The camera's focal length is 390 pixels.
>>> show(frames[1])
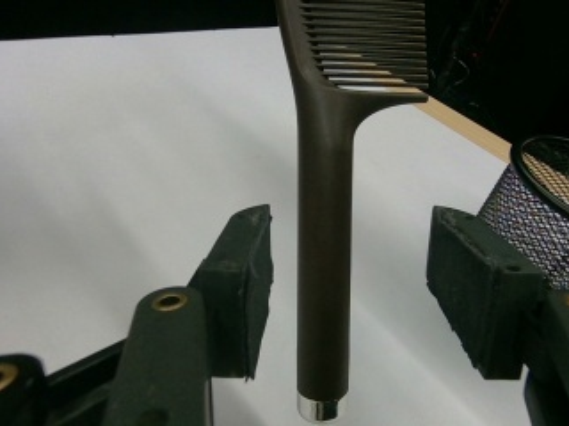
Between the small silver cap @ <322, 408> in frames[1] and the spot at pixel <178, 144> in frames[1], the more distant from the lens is the spot at pixel <178, 144> in frames[1].
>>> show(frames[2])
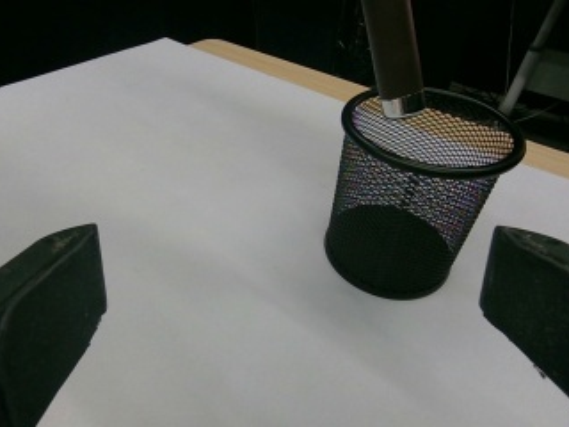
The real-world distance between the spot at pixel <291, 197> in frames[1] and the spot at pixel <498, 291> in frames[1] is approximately two hundred twenty-two millimetres.
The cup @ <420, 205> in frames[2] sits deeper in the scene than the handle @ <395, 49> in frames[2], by twenty-five millimetres.
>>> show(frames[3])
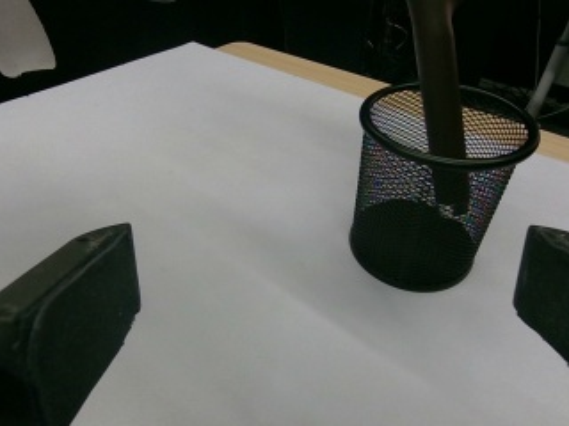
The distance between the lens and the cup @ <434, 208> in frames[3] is one hundred ninety-five millimetres.
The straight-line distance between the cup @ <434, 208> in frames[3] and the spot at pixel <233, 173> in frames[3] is one hundred eighty-six millimetres.
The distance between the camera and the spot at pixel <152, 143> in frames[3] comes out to three hundred seventy-one millimetres.
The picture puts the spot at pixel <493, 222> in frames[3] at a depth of two hundred eighty millimetres.
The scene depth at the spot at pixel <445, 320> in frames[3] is two hundred twenty-one millimetres.
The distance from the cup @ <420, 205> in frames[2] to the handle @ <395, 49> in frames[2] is seventy-three millimetres.
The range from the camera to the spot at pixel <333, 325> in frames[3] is two hundred twenty millimetres.
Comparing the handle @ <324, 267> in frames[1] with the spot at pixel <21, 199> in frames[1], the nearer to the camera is the handle @ <324, 267> in frames[1].
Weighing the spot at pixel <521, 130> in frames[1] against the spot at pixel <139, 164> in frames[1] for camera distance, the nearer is the spot at pixel <139, 164> in frames[1].
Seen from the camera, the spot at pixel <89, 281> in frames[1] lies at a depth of two hundred ten millimetres.
